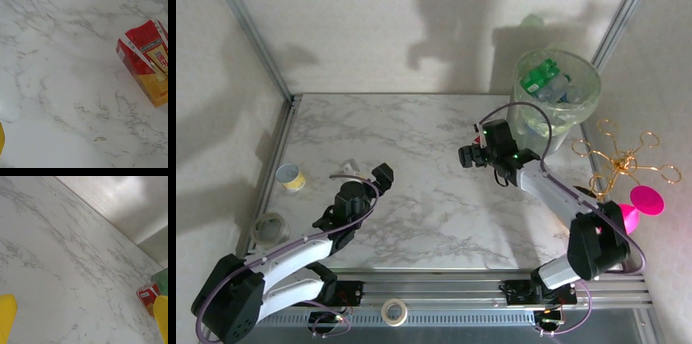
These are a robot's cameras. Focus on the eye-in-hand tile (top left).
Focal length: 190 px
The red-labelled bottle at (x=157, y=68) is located 12.8 centimetres from the end effector's fingertips.
